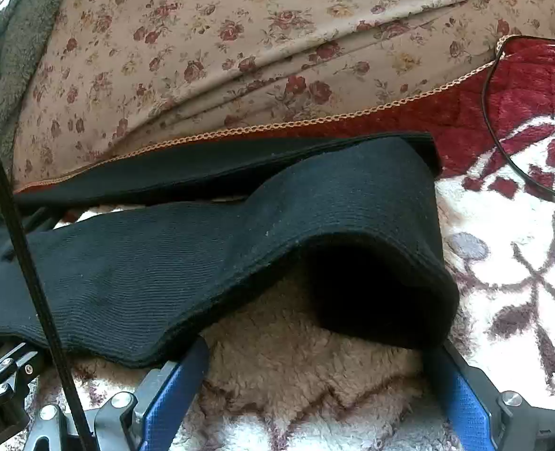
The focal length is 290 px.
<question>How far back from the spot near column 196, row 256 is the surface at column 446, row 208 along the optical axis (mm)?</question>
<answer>30 millimeters</answer>
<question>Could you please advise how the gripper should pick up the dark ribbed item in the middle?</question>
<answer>Please pinch a raised fold of the fabric gently, taking care not to catch the blanket underneath.</answer>
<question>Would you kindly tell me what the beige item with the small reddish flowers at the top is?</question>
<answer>A piece of floral fabric.</answer>
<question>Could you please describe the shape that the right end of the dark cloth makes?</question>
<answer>It curves over into an arch with a hollow opening beneath it.</answer>
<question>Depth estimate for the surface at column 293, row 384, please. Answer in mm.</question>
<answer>95 millimeters</answer>
